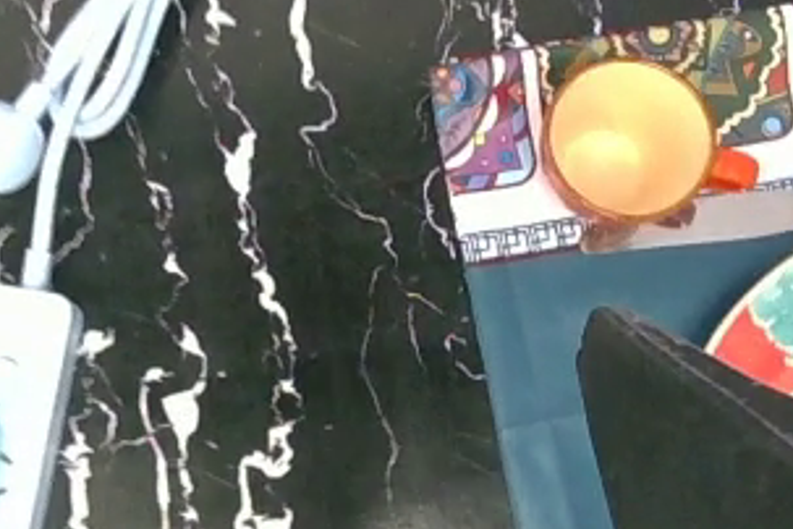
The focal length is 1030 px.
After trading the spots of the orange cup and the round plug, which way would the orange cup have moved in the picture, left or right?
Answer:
Left.
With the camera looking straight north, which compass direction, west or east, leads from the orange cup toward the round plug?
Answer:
West.
